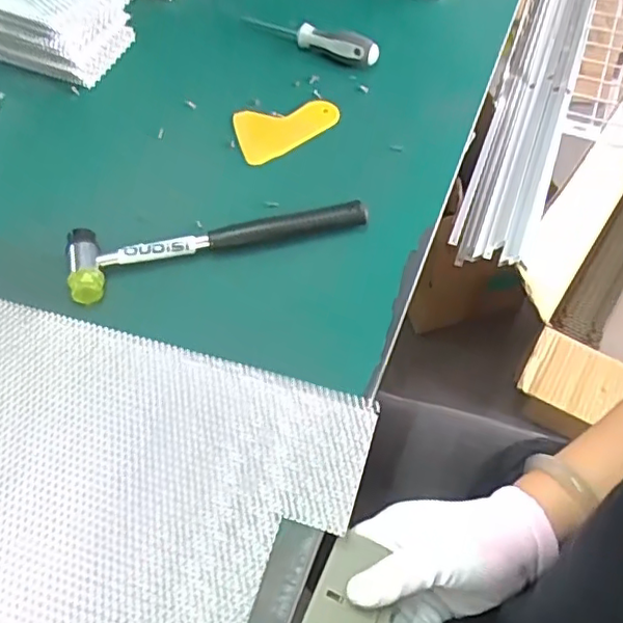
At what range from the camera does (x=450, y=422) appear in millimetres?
612

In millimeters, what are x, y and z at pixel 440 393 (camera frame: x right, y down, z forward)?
(273, 172, 1315)

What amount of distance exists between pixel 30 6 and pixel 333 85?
0.944ft

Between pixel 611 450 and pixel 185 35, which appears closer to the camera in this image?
pixel 611 450

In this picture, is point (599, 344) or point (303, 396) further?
point (599, 344)

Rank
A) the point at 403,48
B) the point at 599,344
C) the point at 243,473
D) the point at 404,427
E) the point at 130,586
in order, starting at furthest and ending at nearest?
1. the point at 599,344
2. the point at 403,48
3. the point at 404,427
4. the point at 243,473
5. the point at 130,586

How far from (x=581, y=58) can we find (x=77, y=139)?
0.82 metres

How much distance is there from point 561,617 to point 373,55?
1.731ft

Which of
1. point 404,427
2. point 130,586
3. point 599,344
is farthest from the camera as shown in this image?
point 599,344

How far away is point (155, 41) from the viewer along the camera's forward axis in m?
0.66

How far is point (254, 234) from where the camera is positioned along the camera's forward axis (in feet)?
1.67

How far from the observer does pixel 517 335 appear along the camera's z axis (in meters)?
1.41

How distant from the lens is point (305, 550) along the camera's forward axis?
1.283 feet

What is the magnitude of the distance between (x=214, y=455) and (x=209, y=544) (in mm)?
57

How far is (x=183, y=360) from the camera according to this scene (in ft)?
1.47

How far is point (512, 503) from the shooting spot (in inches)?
15.87

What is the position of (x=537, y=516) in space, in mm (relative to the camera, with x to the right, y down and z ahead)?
(142, 129, 391)

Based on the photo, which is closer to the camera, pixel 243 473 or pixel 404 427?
pixel 243 473

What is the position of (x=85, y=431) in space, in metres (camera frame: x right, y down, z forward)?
(-0.155, 0.082, 0.426)

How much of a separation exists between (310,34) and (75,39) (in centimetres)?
23.1

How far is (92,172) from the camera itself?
0.59 meters

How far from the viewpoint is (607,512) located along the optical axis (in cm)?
30.7

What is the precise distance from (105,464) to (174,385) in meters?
0.07
